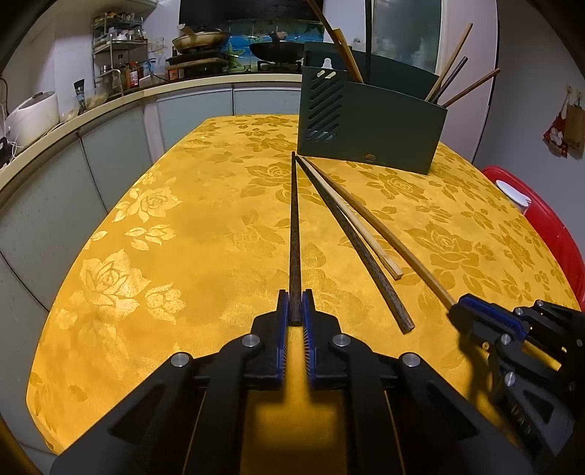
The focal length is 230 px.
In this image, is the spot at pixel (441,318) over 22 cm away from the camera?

No

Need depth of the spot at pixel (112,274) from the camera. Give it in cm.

13.2 cm

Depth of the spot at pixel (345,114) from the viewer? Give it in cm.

25.1 cm

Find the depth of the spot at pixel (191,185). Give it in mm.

227 mm

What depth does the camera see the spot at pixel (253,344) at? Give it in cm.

7.6 cm

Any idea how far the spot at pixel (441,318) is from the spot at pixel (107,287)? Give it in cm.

24.0 cm

